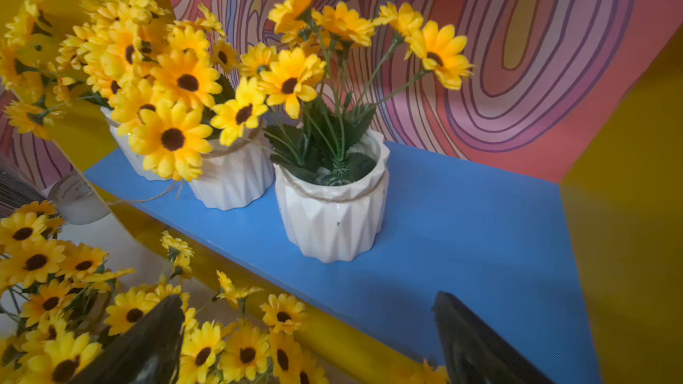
- Can you tell if the twine-tied sunflower pot at (332, 218) is to the left of your hand? Answer yes or no.
- no
- Is the miss distance between the gripper's straight path and the twine at (295, 187) greater than 3 cm? Answer yes or no.
- no
